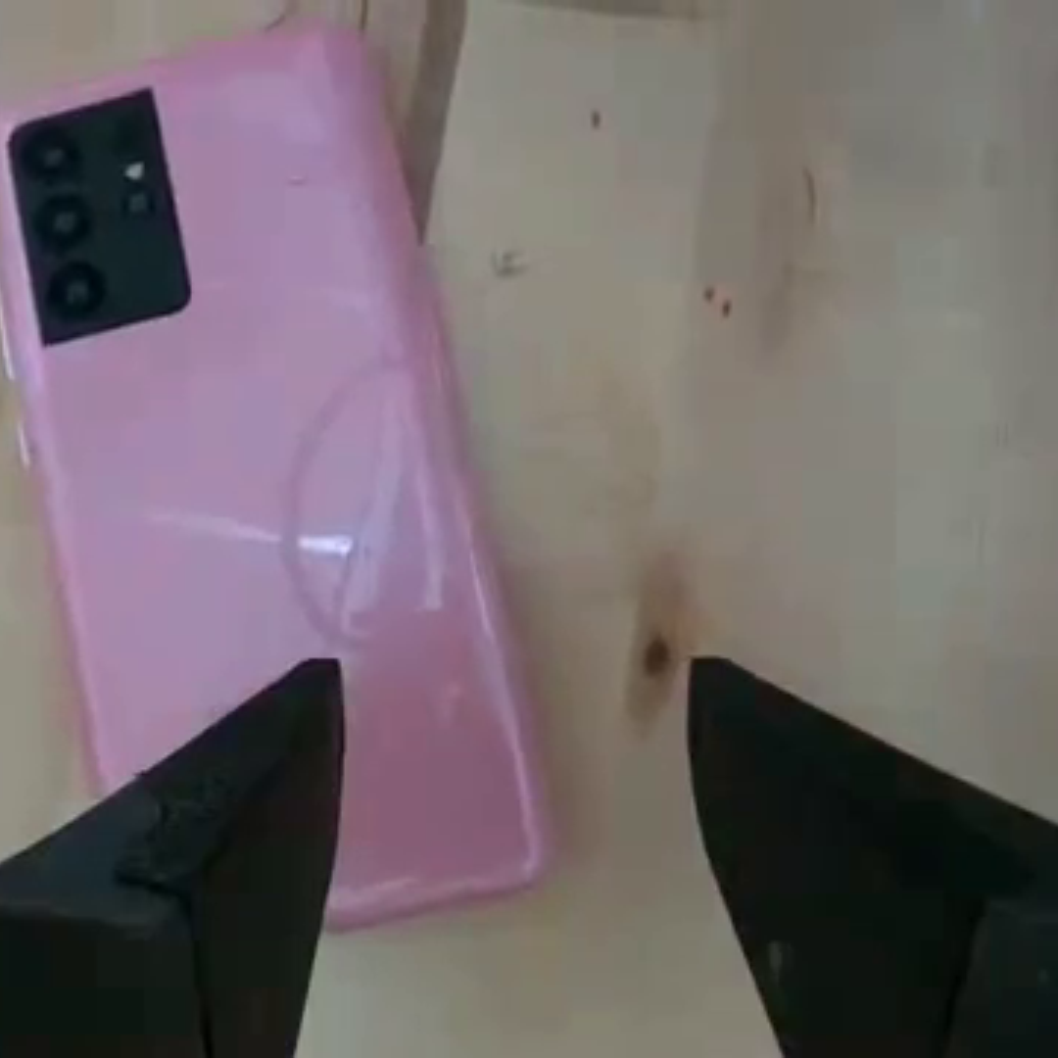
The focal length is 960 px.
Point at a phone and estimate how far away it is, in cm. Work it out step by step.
Pixel: (265, 474)
Opposite edges: (55, 537), (456, 445)
Size in the image = sqrt((456 - 55)^2 + (537 - 445)^2) = 411 px
True size ≈ 6.9 cm
Depth = focal length * true size / size in the image = 960 * 6.9 / 411 = 16.1 cm
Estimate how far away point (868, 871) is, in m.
0.070
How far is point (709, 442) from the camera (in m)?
0.163
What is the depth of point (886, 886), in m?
0.067
